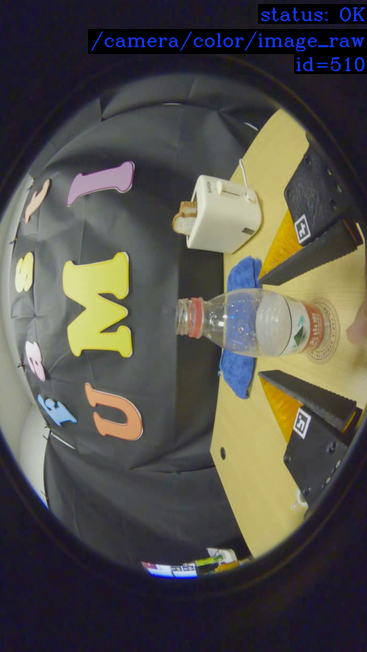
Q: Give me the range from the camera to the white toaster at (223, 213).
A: about 27.8 cm
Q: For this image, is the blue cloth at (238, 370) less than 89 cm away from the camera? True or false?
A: true
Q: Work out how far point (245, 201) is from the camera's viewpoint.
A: about 26.4 cm
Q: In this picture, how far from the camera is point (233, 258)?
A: about 47.5 cm
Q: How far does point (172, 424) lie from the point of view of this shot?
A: about 66.1 cm
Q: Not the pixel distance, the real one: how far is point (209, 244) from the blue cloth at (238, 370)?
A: about 34.9 cm
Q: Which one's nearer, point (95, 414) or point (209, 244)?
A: point (209, 244)
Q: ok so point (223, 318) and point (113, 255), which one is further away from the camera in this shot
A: point (113, 255)
